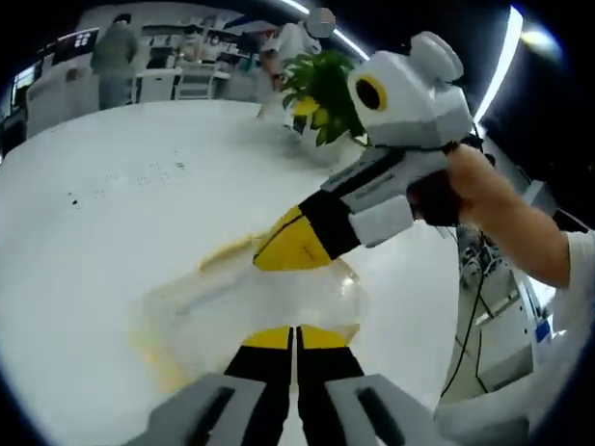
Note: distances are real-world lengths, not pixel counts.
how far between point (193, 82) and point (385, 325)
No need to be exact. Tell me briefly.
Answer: ~290 cm
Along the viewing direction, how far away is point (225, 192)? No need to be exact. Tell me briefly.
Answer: Estimated at 31 cm.
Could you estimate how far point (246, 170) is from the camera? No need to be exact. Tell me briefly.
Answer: Estimated at 39 cm.
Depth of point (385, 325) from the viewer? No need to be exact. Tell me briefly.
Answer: Point (385, 325) sits about 24 cm away.
